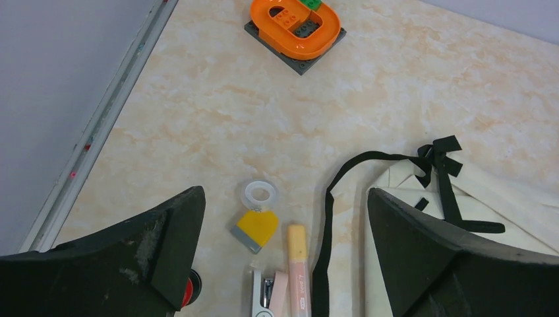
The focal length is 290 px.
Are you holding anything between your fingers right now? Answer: No, nothing appears held.
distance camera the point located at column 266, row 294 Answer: approx. 32.3 cm
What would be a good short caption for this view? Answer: Open gripper above assorted small items
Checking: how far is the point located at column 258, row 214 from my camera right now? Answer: approx. 35.6 cm
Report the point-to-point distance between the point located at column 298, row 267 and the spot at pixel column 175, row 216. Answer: approx. 26.6 cm
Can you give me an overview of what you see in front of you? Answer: I see a beige, marble-patterned surface with several small items on it, including a roll of clear tape, a yellow and grey block-like item, and a peach-coloured stick. A cream fabric item with black straps lies on the right, and an orange tray-like object with something green in it sits near the top. Two dark gripper fingers reach in from the lower left and lower right.
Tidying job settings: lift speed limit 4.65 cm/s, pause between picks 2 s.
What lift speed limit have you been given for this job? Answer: My lift speed limit is 4.65 cm/s.
